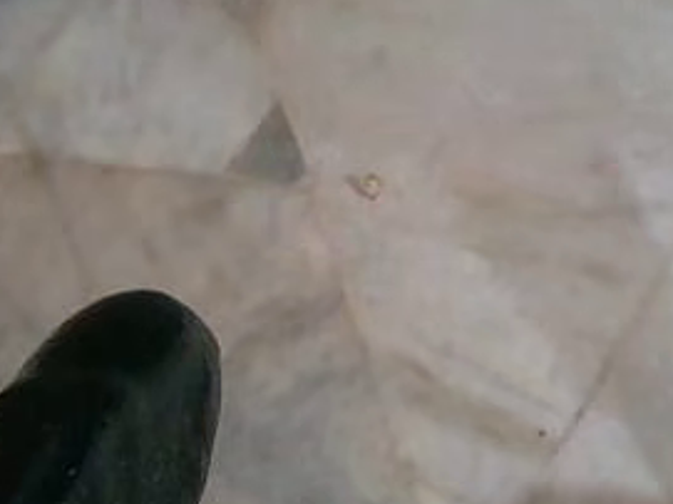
I want to know how far pixel [371, 26] is from pixel [227, 232].
A. 11.3 in
B. 6.8 in
Answer: B
From where the camera is, is pixel [671, 376] the more distant one compared to pixel [207, 435]?
A. No
B. Yes
Answer: B
Check if pixel [371, 26] is closer to camera than pixel [11, 497].
A. No
B. Yes
Answer: A
Not the pixel distance, the real one: how far is pixel [671, 376] from pixel [438, 492]?
A. 21.5 in
B. 6.8 in
C. 12.1 in
Answer: B
